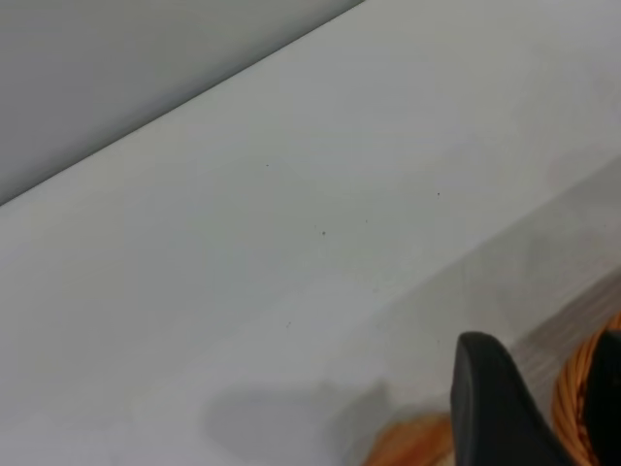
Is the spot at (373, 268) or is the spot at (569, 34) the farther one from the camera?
Probably the spot at (569, 34).

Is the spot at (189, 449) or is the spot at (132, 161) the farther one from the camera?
Probably the spot at (132, 161).

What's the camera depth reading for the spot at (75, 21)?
Around 31.2 cm.

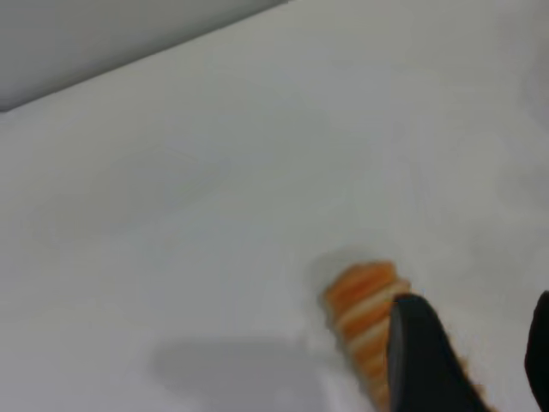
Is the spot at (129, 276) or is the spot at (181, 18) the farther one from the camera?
Probably the spot at (181, 18).

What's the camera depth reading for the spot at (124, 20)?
Around 41.8 cm.

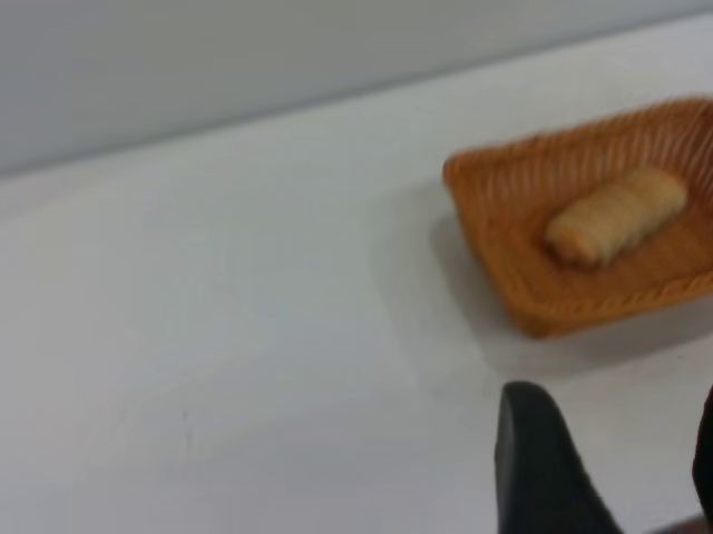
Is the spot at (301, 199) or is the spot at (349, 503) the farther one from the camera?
Probably the spot at (301, 199).

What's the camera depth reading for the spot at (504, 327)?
Around 60.2 cm.

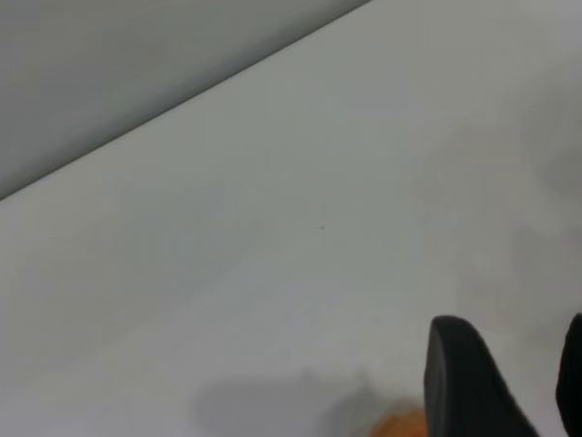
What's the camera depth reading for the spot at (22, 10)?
Around 29.3 cm.

